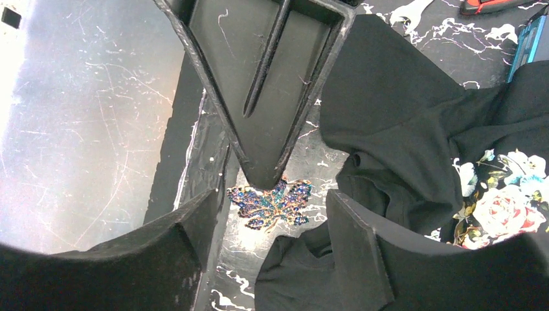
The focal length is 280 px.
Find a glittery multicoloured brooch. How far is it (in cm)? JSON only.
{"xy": [267, 207], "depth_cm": 14.0}
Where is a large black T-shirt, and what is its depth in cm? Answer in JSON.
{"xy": [445, 142], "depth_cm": 39.0}
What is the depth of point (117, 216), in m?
0.494
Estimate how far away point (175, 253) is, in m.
0.084
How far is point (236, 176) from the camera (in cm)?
46.8
